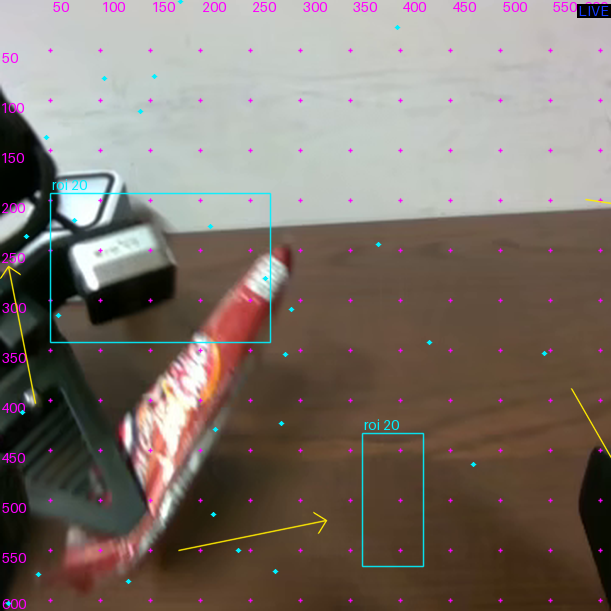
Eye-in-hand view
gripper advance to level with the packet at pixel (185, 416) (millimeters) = 109
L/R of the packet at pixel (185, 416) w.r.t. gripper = left
